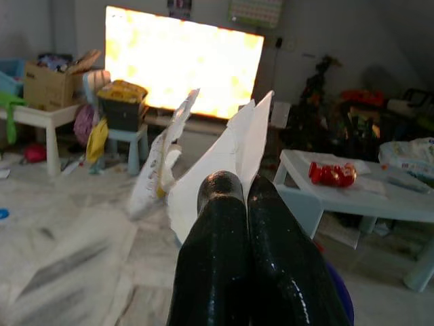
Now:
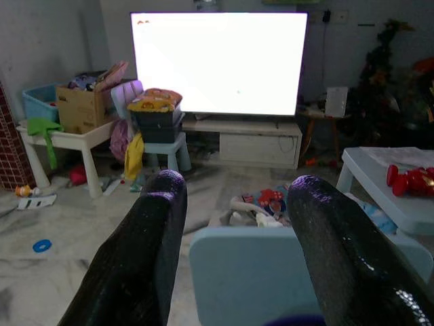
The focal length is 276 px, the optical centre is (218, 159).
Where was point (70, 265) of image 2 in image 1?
[31, 233]
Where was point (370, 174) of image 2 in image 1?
[298, 169]
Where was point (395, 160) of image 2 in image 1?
[317, 161]
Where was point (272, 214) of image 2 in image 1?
hidden
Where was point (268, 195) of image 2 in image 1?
hidden
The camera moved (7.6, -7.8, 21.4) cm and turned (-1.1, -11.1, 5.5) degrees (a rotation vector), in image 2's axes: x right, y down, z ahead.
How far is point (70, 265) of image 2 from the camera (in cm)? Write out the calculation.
In image 1: (31, 233)
Lens distortion: small
Corrected for the turn = (31, 233) rotated by (1.1, 11.1, -5.5) degrees = (108, 234)
Shift in x = 108 - 70 = 38 px
Pixels from centre = 108 - 218 = -110 px
Depth = (focal length * move right - pixels from centre * move ahead) / shift = (276 * 7.6 - (-110) * 21.4) / 38 = (2097.6 - (-2354)) / 38 = 4451.6 / 38 = 117.1 cm
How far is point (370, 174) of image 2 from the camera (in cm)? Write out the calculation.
In image 1: (298, 169)
Lens distortion: small
Corrected for the turn = (298, 169) rotated by (1.1, 11.1, -5.5) degrees = (361, 153)
Shift in y = 153 - 174 = -21 px
Pixels from centre = 153 - 159 = -6 px
Depth = (focal length * move down - pixels from centre * move ahead) / shift = (276 * (-7.8) - (-6) * 21.4) / (-21) = (-2152.8 - (-128.4)) / (-21) = -2024.4 / (-21) = 96.4 cm
